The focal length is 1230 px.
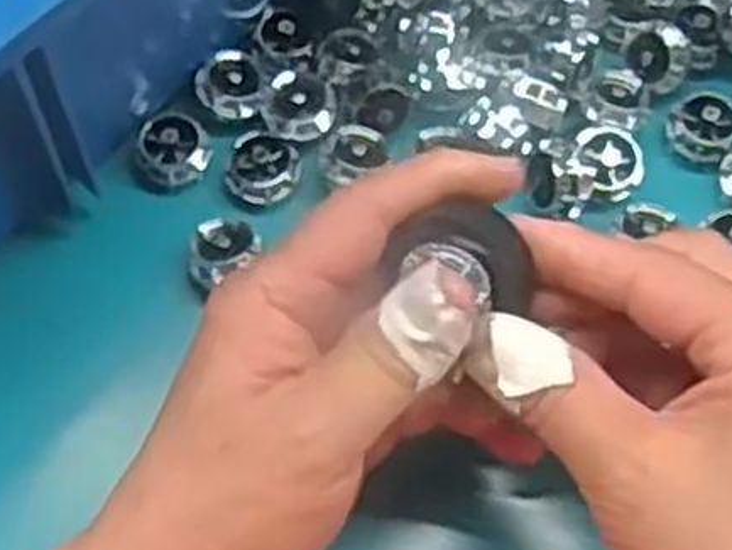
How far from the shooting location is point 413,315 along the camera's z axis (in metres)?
0.30

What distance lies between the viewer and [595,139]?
0.41m

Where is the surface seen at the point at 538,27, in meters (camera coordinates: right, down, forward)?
(0.060, -0.086, 0.429)

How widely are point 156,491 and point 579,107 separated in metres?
0.21

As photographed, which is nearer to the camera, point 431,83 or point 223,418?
point 223,418

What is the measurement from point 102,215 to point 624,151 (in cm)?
17.6

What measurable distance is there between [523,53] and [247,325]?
172mm

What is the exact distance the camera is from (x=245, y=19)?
0.43 metres

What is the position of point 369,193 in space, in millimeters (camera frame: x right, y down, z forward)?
(1, -21, 315)

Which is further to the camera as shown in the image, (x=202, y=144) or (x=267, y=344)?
(x=202, y=144)

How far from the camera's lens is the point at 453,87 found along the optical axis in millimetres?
413

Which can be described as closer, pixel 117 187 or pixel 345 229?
pixel 345 229

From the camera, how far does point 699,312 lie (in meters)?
0.29

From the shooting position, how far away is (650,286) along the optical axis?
0.30 m

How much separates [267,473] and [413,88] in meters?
0.17

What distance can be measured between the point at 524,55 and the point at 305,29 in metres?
0.08

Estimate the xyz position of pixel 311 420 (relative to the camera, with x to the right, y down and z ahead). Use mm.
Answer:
(-13, 35, 291)

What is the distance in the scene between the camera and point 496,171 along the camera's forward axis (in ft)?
1.05

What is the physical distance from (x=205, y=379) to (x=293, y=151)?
0.428ft

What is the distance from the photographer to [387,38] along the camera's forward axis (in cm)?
42.8

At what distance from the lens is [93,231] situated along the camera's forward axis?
1.356ft
